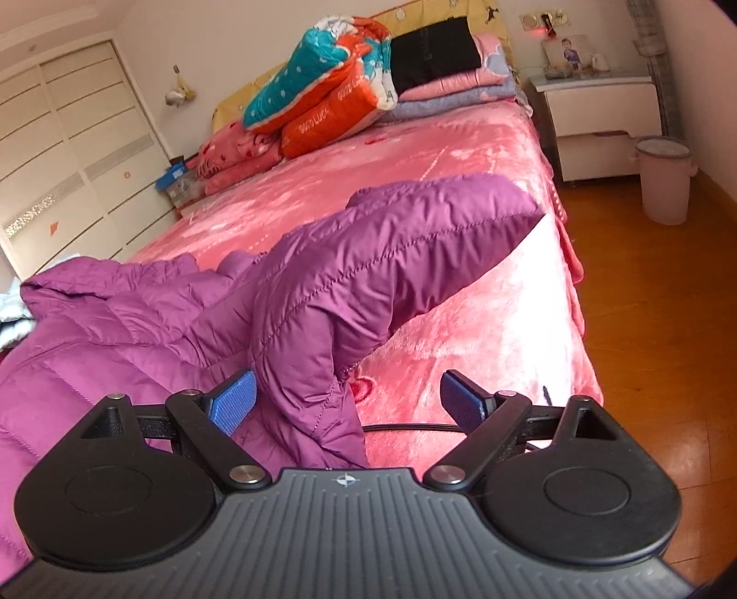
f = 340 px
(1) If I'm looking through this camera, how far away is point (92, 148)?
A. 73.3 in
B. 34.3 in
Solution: A
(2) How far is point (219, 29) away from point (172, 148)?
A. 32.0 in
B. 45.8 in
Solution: B
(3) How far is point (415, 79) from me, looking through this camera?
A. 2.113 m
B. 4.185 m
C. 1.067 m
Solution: C
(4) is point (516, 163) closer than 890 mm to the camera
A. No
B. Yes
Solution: B
